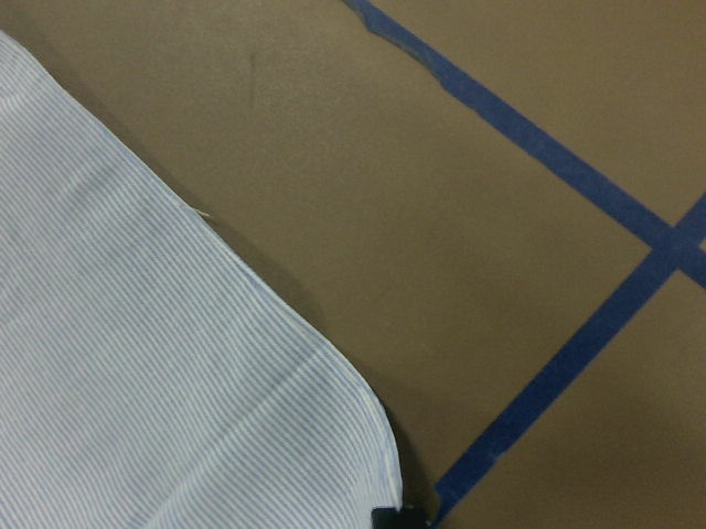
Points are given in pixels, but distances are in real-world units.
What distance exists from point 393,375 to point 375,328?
18mm

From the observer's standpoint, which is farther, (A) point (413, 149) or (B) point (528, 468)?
(A) point (413, 149)

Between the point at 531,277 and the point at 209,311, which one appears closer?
the point at 531,277

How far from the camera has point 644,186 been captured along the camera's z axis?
0.178m

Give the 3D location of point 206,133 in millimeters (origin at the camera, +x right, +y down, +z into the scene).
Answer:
(-64, -56, 221)

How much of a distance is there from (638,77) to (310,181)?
0.127 m

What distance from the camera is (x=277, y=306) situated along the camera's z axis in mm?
202

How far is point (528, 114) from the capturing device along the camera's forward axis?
191mm

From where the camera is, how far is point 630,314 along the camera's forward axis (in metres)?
0.174

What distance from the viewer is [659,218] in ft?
0.578

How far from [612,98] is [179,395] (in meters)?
0.200

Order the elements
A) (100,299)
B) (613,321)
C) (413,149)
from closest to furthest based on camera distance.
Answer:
(613,321), (413,149), (100,299)

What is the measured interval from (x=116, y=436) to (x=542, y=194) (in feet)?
0.639

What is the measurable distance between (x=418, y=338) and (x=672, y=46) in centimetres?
13.9

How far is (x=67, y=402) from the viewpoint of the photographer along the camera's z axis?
0.218 metres

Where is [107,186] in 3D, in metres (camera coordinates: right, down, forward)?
(-0.110, -0.034, 0.227)

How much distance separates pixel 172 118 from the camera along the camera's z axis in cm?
22.5

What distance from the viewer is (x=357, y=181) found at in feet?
0.664

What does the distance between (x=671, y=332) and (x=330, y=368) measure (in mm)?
119

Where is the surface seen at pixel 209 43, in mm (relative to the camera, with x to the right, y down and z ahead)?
(-64, -97, 226)

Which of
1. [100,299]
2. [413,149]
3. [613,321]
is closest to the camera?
[613,321]

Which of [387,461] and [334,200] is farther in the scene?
[334,200]

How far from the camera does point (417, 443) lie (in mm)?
185
